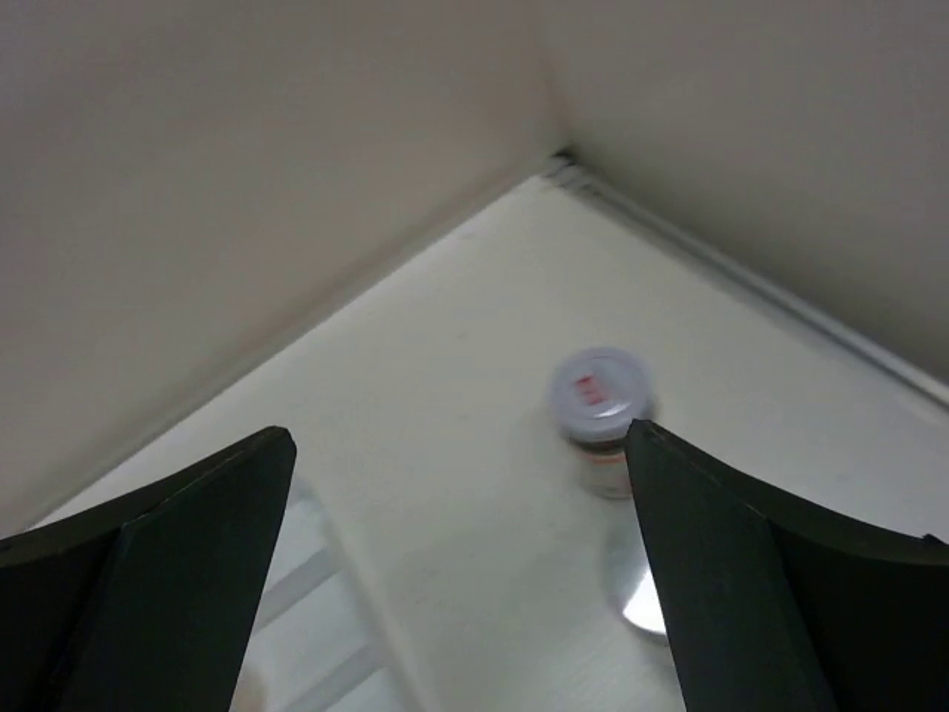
Which way should I jog the tool to line it up with the silver-lidded jar at (x=601, y=389), left or right?
Answer:
right
Ignoring left-right and up-down, how far ahead of the fingers along the approach axis is the silver-lidded jar at (x=601, y=389)?
Answer:
12.4 cm
